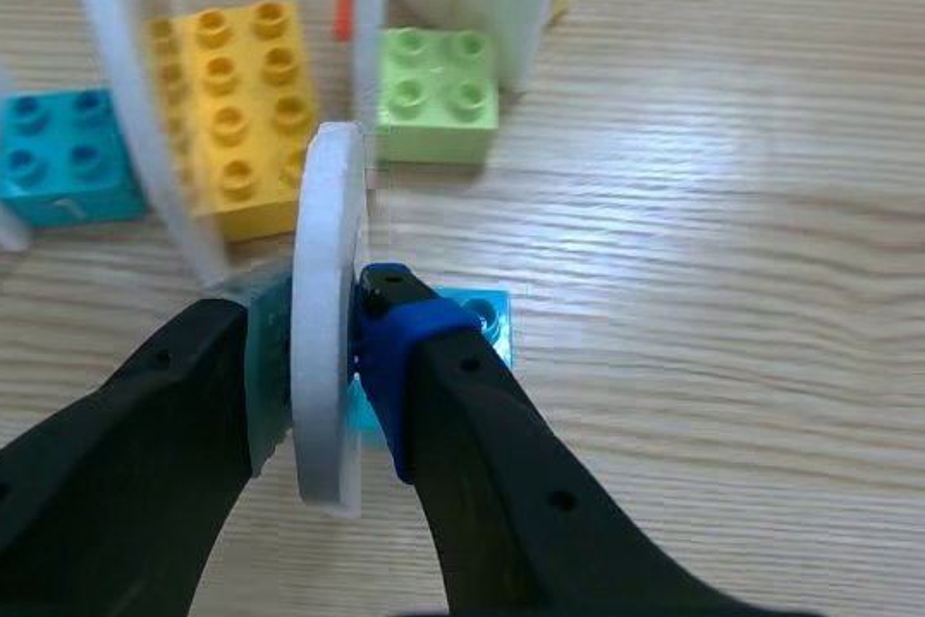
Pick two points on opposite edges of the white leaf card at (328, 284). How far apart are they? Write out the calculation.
True size ~ 6.0 cm
Edges: (324, 510), (331, 122)
Size in pixels = sqrt((331 - 324)**2 + (510 - 122)**2) = 388 px
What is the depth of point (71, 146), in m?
0.175
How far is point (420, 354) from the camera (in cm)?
9.3
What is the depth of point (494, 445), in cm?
7.2
